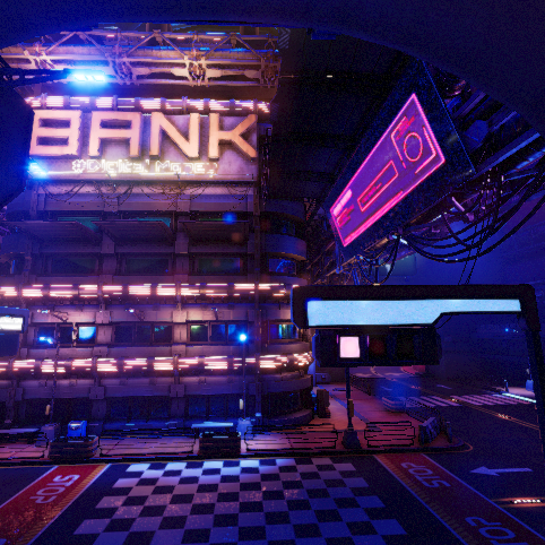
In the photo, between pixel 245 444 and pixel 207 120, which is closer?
pixel 245 444

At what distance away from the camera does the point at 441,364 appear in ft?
156

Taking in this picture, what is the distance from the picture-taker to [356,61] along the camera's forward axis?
12.6 metres

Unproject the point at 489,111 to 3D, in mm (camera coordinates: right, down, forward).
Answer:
(6426, -4804, 10656)

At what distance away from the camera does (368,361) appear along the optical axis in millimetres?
7454

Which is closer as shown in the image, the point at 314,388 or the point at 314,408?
the point at 314,408

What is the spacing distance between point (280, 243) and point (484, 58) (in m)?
20.1

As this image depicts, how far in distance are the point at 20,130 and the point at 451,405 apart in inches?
1380

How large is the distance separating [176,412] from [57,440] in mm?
6839

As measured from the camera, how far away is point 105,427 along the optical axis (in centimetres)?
2292

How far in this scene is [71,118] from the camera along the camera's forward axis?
24092mm

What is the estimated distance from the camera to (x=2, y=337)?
12.2 m

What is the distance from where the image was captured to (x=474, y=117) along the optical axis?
11.2 meters

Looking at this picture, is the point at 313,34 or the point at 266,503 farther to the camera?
the point at 266,503

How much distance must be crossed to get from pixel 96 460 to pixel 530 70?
22567 mm

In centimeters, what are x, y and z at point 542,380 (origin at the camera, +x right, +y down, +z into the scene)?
(564, 224, 781)

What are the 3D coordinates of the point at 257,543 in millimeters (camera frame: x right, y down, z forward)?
(-491, 8466, 11770)

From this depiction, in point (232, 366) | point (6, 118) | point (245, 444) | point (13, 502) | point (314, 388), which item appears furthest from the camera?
point (314, 388)

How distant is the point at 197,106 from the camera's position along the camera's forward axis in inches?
1022

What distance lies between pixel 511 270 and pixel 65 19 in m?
51.3

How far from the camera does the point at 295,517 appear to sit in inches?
525

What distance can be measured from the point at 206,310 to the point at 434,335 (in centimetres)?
1846

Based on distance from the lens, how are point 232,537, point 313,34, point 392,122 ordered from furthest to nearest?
point 392,122 → point 232,537 → point 313,34
